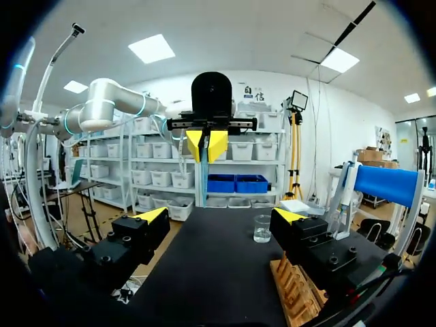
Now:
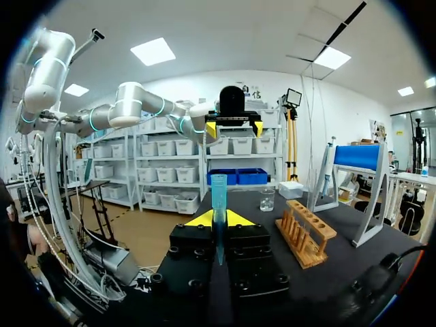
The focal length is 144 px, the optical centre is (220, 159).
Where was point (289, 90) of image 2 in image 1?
[295, 92]
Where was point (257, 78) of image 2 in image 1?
[261, 79]
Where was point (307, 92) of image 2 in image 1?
[313, 95]
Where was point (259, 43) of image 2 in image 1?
[263, 42]
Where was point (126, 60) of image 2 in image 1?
[123, 58]
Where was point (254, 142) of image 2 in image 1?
[255, 147]
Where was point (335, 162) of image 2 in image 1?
[355, 188]
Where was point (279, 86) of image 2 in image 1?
[284, 88]
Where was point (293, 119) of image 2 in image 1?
[297, 124]
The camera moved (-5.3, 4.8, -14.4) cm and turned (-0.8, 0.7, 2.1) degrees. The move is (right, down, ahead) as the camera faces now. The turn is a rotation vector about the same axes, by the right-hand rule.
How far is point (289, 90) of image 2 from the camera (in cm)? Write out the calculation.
Same point in image 1: (295, 92)
Lens distortion: too large to triangulate
Depth ~ 157.0 cm
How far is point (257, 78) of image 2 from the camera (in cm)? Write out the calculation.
Same point in image 1: (261, 79)
Lens distortion: too large to triangulate
Depth ~ 243.5 cm
